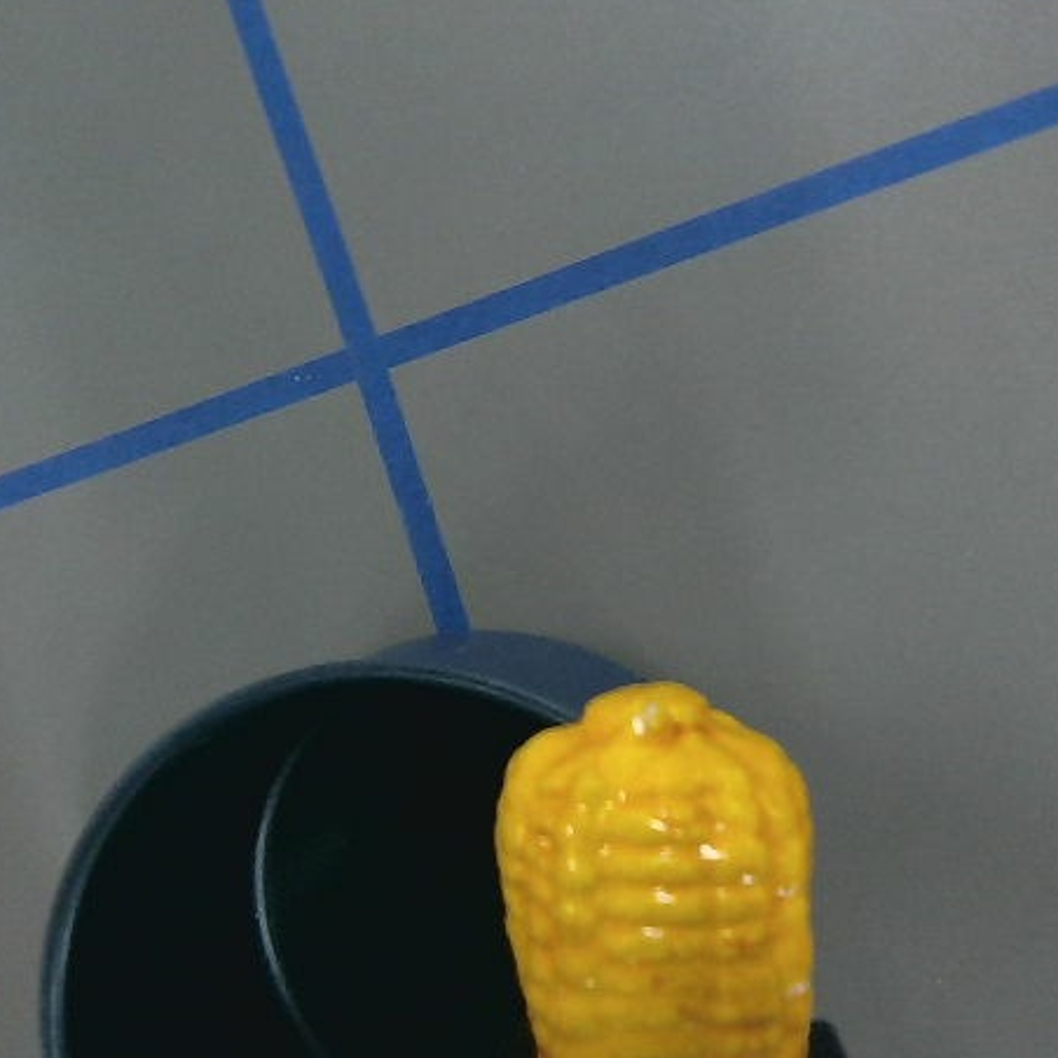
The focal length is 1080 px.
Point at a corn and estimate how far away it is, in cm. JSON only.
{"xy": [651, 836], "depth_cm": 13.9}
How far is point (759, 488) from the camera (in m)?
0.29
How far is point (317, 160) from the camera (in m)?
0.32
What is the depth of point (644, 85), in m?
0.30
